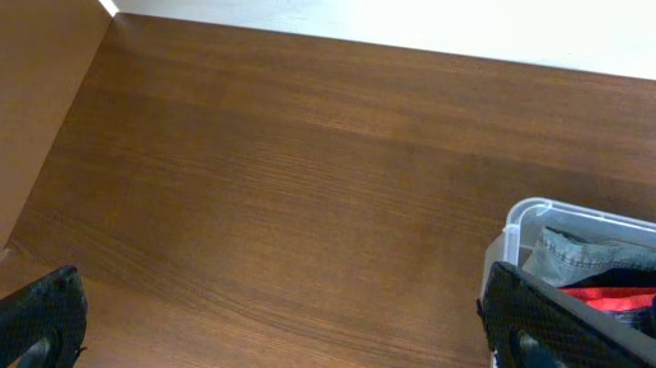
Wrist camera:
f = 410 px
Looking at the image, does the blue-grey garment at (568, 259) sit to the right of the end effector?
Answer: yes
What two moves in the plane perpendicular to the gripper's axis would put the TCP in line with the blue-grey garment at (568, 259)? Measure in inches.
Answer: right 10.3 in; down 7.8 in
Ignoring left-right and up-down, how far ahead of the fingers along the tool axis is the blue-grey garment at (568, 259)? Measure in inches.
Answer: 8.9 in
